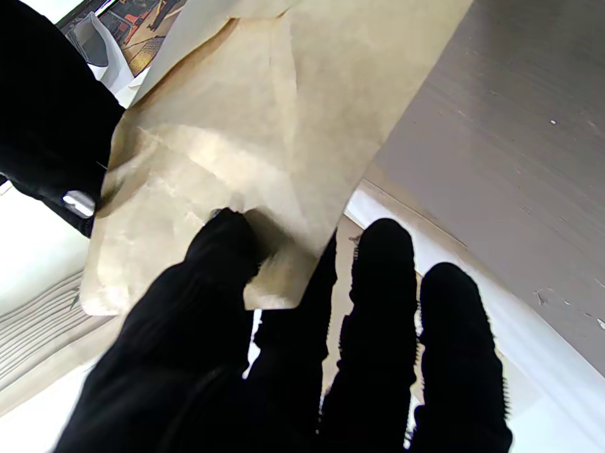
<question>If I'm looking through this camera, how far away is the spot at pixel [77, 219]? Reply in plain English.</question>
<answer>Judging by eye, the spot at pixel [77, 219] is 19.8 centimetres from the camera.</answer>
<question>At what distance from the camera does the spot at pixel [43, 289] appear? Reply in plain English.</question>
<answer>Relative to the camera, the spot at pixel [43, 289] sits at a depth of 74.4 centimetres.</answer>
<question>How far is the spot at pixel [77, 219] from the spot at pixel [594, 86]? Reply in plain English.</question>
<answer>The estimated distance from the spot at pixel [594, 86] to the spot at pixel [77, 219] is 29.8 centimetres.</answer>
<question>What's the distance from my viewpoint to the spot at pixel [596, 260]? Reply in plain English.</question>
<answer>The distance from the camera to the spot at pixel [596, 260] is 27.8 centimetres.</answer>
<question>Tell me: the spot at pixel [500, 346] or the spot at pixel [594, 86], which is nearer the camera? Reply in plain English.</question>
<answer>Looking at the spot at pixel [500, 346] and the spot at pixel [594, 86], the camera sits closer to the spot at pixel [594, 86].</answer>
